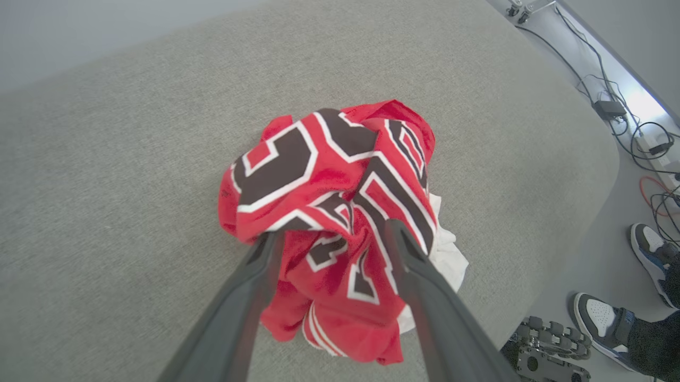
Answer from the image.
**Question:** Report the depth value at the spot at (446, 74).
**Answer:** roughly 0.335 m

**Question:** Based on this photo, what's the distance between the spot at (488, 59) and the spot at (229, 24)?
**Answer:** roughly 0.360 m

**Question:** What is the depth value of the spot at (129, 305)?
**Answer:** roughly 0.184 m

